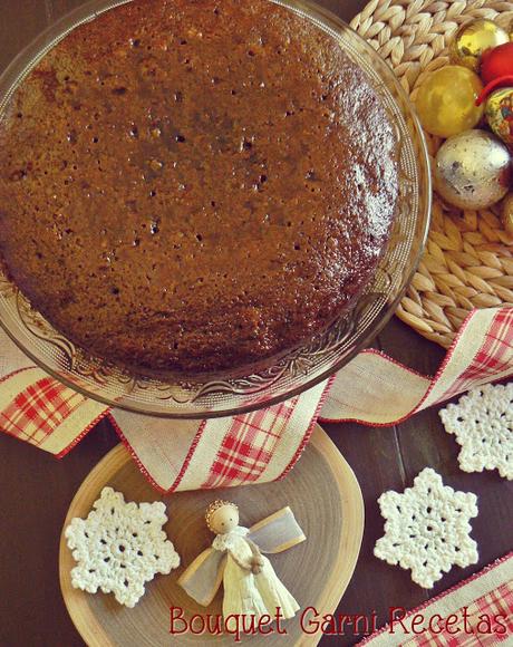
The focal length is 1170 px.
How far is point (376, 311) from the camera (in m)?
0.748
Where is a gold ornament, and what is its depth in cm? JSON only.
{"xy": [449, 100], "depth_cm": 77.8}
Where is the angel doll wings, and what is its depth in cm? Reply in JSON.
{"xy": [215, 559], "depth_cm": 78.5}
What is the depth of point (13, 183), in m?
0.699
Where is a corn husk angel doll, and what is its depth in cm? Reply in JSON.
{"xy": [243, 563], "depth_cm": 77.7}
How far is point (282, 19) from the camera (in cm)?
71.7
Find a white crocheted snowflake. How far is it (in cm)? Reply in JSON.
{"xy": [119, 547], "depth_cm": 79.4}
